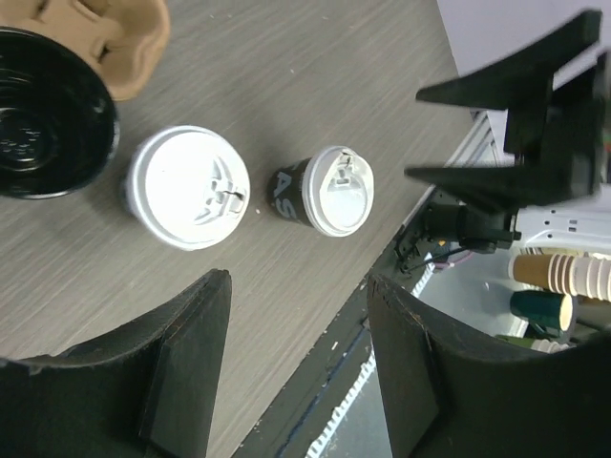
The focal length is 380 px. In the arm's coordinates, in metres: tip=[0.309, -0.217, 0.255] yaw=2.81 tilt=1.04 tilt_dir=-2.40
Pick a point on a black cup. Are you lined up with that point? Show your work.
Black cup: at (284, 199)
Where the gripper would land, going straight down: (128, 248)
Gap right in the image ≈ 0.140 m
Gap up in the image ≈ 0.047 m
Image right, in the arm's axes = (cos(yaw), sin(yaw)) = (cos(2.81), sin(2.81)) = (-0.946, 0.326)
Image up, in the arm's axes = (-sin(yaw), cos(yaw)) = (-0.326, -0.946)
Move = gap right × image right + gap up × image up = 0.140 × (-0.946, 0.326) + 0.047 × (-0.326, -0.946) = (-0.148, 0.001) m
Goal = tip + move = (0.309, -0.217) + (-0.148, 0.001) = (0.161, -0.216) m
Length of the move = √((-0.148)² + 0.001²) = 0.148 m
Lined up (within 0.02 m)? 0.148 ≥ 0.02, so no
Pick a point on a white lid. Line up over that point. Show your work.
White lid: at (187, 180)
Where the gripper would land, going straight down: (128, 248)
Gap right in the image ≈ 0.014 m
Gap up in the image ≈ 0.052 m
Image right, in the arm's axes = (cos(yaw), sin(yaw)) = (cos(2.81), sin(2.81)) = (-0.946, 0.326)
Image up, in the arm's axes = (-sin(yaw), cos(yaw)) = (-0.326, -0.946)
Move = gap right × image right + gap up × image up = 0.014 × (-0.946, 0.326) + 0.052 × (-0.326, -0.946) = (-0.030, -0.045) m
Goal = tip + move = (0.309, -0.217) + (-0.030, -0.045) = (0.279, -0.262) m
Length of the move = √((-0.030)² + (-0.045)²) = 0.054 m
Lined up to begin with (within 0.02 m)? 0.054 ≥ 0.02, so no
